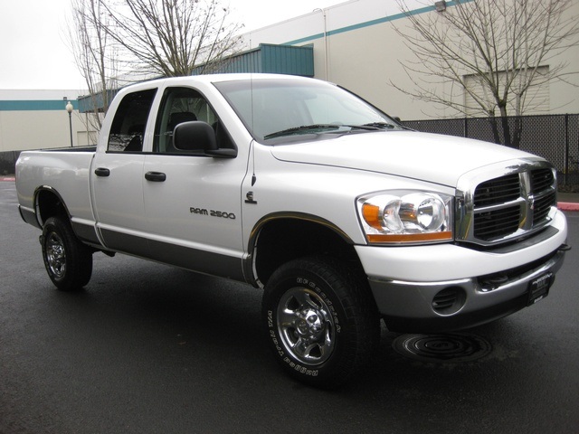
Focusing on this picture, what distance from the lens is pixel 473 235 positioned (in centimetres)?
338

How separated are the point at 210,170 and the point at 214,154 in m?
0.19

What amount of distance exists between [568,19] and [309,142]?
14.3 meters

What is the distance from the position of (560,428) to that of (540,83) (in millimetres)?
13775

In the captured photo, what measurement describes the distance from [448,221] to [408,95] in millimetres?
17737

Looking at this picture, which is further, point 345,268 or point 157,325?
point 157,325

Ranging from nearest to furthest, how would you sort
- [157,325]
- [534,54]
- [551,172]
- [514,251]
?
[514,251] < [551,172] < [157,325] < [534,54]

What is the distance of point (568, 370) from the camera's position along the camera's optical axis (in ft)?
13.0

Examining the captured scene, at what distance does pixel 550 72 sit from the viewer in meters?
16.2

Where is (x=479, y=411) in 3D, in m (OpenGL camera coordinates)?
(1.07, -1.10, -3.47)

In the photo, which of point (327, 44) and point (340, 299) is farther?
point (327, 44)

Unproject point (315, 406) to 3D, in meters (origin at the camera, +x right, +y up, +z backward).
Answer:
(0.15, -1.11, -3.62)

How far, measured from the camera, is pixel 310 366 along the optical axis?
3818mm

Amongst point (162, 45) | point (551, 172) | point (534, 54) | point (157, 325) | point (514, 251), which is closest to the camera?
point (514, 251)

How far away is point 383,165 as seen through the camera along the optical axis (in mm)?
3537

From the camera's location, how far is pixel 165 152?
4.95 m

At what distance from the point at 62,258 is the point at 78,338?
171 centimetres

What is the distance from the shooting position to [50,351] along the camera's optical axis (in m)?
4.73

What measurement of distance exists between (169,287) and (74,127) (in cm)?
4638

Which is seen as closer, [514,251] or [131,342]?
[514,251]

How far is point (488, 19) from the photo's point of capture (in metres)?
16.8

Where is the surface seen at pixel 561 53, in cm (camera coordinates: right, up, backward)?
(709, 426, -1611)

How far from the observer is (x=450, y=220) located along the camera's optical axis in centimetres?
333
